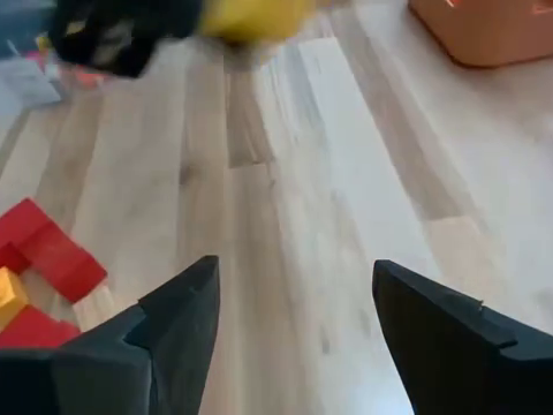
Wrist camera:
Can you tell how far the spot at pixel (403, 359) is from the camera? 3.5 in.
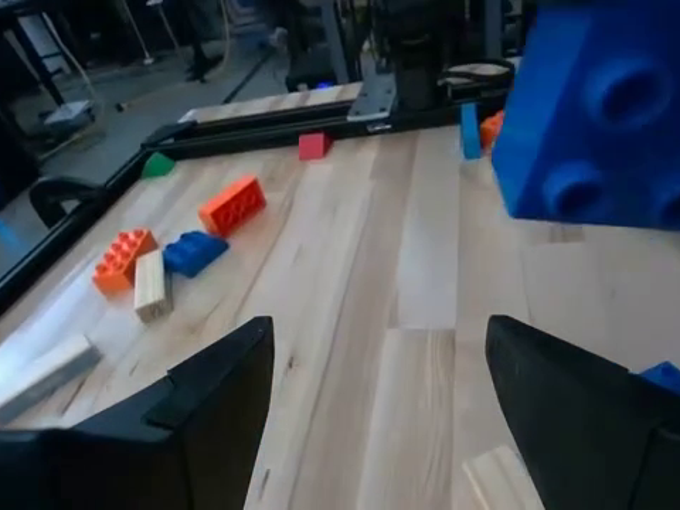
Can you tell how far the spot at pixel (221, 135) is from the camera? 23.6 in.
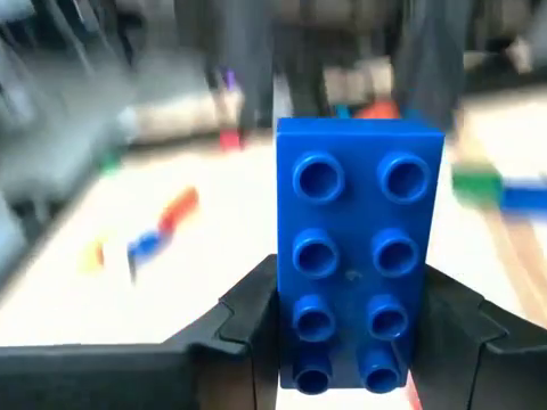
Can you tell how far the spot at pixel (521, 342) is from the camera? 2.2 in.
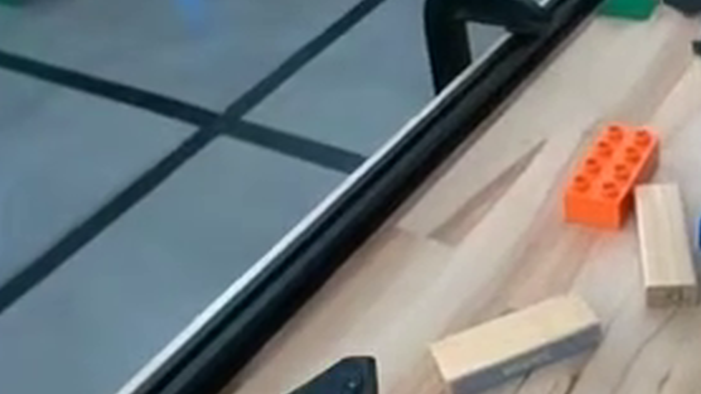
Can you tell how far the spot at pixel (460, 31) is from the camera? 23.0 in.
